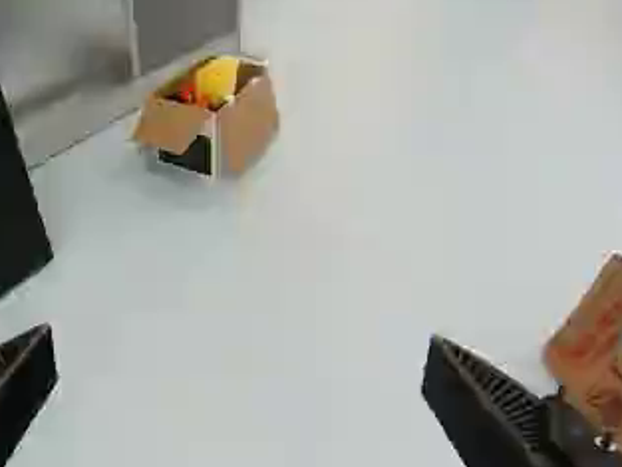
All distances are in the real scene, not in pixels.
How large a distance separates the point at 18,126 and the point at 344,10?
2.748 metres

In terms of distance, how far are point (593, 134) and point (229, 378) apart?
6.887ft

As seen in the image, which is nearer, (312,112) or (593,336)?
(593,336)

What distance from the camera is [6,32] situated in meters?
1.400

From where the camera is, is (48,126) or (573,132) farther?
(573,132)

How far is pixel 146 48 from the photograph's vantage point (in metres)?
2.032

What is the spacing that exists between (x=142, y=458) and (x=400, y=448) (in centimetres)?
55.3

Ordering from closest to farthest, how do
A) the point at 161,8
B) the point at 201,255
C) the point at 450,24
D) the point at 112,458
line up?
the point at 112,458, the point at 201,255, the point at 161,8, the point at 450,24

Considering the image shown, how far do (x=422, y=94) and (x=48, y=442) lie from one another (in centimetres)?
228.6

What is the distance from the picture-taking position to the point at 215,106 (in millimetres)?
1698

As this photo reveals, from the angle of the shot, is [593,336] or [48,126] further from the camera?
[48,126]

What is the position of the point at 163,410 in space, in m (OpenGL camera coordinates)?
(-0.334, -0.401, -1.023)

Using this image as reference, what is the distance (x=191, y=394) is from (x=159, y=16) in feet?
5.607

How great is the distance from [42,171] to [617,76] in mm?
3121

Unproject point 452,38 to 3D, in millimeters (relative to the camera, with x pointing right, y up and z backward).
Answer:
(898, 1274, -3295)

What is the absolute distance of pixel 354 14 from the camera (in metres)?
3.575

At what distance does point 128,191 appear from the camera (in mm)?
1632

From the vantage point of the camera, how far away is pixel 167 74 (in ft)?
7.339

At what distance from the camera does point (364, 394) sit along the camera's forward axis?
1143 mm

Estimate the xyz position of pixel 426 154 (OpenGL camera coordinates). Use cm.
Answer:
(46.4, 32.9, -207.7)

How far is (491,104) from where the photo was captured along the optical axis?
2.529 metres

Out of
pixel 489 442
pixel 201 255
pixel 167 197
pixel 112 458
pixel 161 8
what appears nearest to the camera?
pixel 489 442

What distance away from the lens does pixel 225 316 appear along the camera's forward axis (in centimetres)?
125.5
